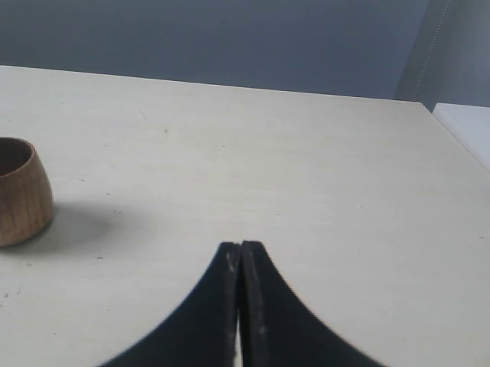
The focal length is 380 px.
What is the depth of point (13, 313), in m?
0.280
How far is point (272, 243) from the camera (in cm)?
36.4
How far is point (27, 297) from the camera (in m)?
0.292
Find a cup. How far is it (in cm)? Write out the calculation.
Pixel: (23, 192)
Endpoints: (26, 141), (26, 240)
Size in the image = 240 - 141 = 99 px
True size: about 8.5 cm
Depth = focal length * true size / size in the image = 380 * 8.5 / 99 = 32.6 cm
